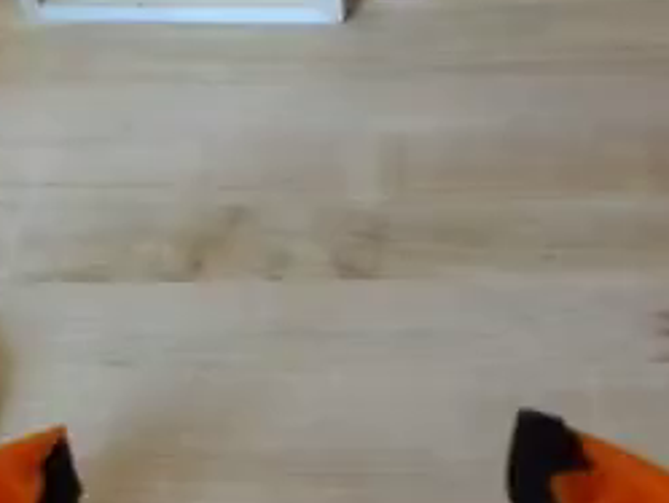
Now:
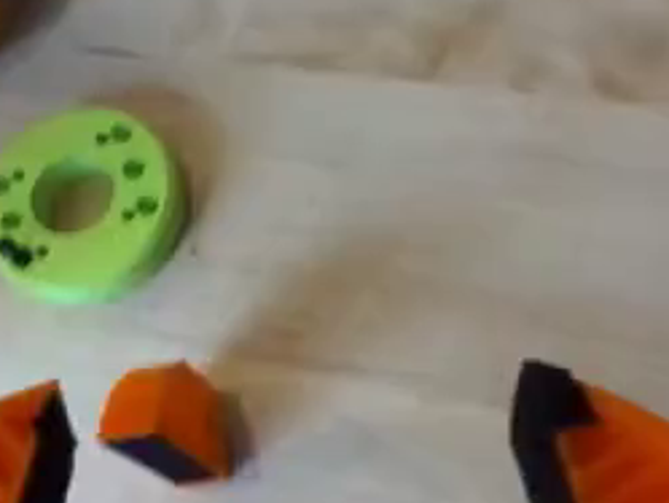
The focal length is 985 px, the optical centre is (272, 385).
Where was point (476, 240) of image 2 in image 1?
[254, 412]
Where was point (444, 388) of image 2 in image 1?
out of view
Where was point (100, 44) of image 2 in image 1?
out of view
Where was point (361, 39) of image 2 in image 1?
[126, 251]
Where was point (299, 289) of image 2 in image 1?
[96, 480]
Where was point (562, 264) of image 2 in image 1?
[332, 423]
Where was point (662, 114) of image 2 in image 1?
[394, 285]
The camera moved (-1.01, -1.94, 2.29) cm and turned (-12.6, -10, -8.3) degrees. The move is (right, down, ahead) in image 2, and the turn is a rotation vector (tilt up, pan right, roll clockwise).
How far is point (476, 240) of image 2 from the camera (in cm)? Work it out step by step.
Match in image 1: (254, 412)
Lens distortion: small
With the camera's turn undone = (254, 412) rotated by (12.6, 10, 8.3) degrees = (441, 202)
Parallax in y = 202 - 240 = -38 px
Pixels from centre = 202 - 385 = -183 px
Depth = (focal length * move down - pixels from centre * move ahead) / parallax = (985 * (-1.94) - (-183) * 2.29) / (-38) = (-1910.9 - (-419.07)) / (-38) = -1491.83 / (-38) = 39.3 cm
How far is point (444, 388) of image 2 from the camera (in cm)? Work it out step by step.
Match in image 1: out of view, so can't triangulate
Estimated depth ≈ 37.7 cm
